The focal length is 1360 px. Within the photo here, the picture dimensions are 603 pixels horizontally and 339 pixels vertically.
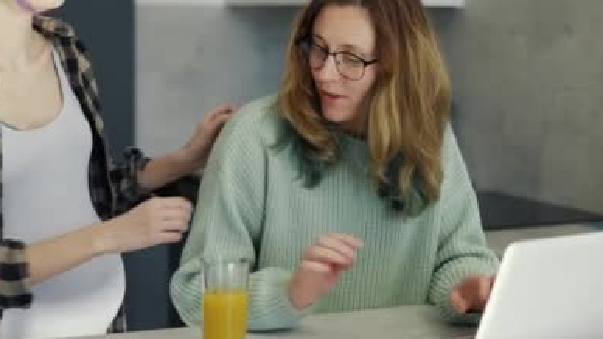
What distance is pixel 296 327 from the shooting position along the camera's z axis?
1953mm

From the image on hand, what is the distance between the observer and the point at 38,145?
224cm

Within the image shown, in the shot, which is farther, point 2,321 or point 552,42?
point 552,42

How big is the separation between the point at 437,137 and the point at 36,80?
0.68 m

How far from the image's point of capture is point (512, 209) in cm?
346

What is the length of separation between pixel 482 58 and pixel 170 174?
1482mm

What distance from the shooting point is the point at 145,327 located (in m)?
4.17

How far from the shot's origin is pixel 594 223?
3.26 meters

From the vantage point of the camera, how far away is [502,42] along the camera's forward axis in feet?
12.0

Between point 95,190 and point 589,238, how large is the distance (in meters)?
1.04

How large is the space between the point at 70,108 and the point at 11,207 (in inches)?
7.9

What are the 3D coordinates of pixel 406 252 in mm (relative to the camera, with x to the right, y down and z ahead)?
(172, 136, 2238)

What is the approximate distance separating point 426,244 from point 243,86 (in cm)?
215

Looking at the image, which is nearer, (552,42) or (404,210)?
(404,210)

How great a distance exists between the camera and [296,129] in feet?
7.08

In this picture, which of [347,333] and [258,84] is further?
[258,84]

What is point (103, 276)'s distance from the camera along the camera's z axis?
7.75 feet

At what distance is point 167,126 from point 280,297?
2.35 metres

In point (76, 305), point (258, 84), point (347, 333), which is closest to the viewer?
point (347, 333)

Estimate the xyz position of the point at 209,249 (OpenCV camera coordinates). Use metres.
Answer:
(-0.14, 0.12, 2.05)

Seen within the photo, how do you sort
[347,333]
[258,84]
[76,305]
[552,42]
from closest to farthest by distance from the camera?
[347,333] → [76,305] → [552,42] → [258,84]

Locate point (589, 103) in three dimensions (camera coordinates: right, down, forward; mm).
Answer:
(716, -164, 3379)

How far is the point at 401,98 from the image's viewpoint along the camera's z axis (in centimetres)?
214
